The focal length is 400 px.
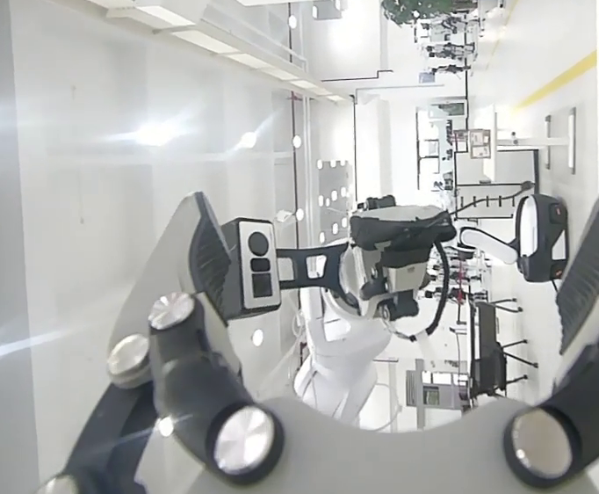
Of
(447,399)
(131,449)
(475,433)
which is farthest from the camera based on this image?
(447,399)

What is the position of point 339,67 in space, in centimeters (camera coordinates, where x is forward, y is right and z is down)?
(691.0, 72.5, -336.2)

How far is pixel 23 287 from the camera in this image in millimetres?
4526

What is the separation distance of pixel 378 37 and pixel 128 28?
12.625 ft

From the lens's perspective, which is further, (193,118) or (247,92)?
(247,92)

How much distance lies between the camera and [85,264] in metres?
4.895

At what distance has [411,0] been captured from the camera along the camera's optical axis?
15.406 ft

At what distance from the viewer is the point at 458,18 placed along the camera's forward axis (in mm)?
4928

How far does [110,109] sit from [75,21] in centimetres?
95.1

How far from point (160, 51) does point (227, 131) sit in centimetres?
147.7

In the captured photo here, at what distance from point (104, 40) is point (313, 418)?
569.0cm

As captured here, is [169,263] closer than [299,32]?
Yes

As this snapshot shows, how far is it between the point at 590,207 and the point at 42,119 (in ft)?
16.313

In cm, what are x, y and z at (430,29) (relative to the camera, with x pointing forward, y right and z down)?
(543.0, 204.1, -345.0)

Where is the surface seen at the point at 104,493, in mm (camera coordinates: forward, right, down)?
(79, -27, 36)

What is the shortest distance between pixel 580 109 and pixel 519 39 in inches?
79.21

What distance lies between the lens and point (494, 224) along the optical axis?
364.4 centimetres

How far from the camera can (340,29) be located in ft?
21.779

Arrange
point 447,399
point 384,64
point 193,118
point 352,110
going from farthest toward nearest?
point 352,110 > point 384,64 > point 193,118 > point 447,399

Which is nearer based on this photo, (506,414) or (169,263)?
(506,414)

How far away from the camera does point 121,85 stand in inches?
195.84

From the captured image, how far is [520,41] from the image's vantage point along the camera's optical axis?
3.478 meters

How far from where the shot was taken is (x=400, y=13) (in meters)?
4.956
